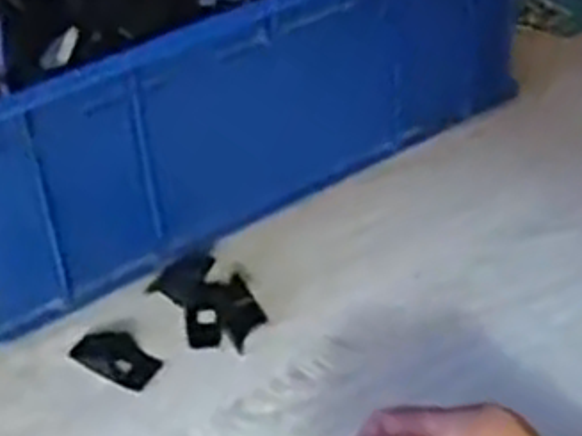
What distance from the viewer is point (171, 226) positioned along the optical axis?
574mm

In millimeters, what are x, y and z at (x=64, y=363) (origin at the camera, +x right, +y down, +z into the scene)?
(-101, 65, 541)

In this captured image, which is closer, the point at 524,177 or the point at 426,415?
the point at 426,415

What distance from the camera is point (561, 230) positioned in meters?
0.590

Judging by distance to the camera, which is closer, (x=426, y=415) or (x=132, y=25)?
(x=426, y=415)

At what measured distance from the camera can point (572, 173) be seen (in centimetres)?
62.4

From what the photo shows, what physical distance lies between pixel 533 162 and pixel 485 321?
0.120 metres

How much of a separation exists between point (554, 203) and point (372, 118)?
0.106 m

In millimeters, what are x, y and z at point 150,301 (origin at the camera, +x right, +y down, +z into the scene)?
(-66, 39, 564)

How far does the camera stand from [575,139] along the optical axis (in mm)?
641

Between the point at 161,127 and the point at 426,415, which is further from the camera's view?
the point at 161,127

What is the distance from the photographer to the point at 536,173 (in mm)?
622

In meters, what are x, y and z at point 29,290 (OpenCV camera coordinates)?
(-0.119, 0.033, 0.547)

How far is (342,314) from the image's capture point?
55.3 cm

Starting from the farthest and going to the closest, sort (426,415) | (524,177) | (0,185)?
(524,177)
(0,185)
(426,415)

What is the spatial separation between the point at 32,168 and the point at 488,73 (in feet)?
0.897

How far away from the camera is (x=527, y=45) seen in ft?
2.310

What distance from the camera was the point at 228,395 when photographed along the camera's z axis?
1.713 feet

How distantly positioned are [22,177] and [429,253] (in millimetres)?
203

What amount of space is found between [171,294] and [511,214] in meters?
0.180

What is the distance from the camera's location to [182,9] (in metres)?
0.544

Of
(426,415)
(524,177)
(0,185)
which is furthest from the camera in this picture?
(524,177)

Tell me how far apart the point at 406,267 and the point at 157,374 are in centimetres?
13.3
